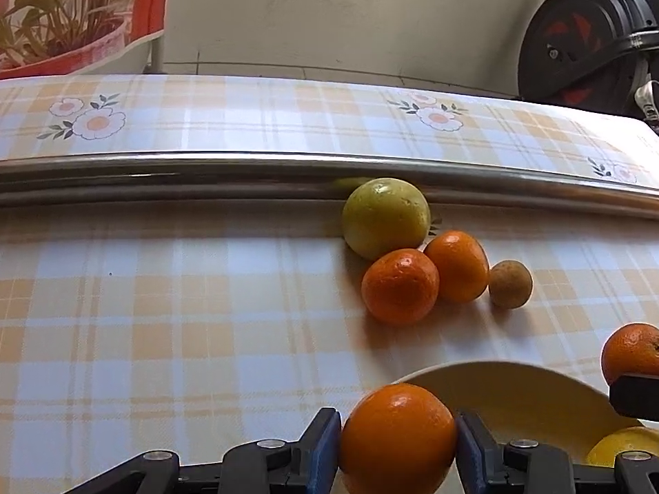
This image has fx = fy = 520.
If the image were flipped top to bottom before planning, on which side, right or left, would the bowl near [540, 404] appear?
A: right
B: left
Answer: A: right
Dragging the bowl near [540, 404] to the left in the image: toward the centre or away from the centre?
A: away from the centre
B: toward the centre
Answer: B: toward the centre
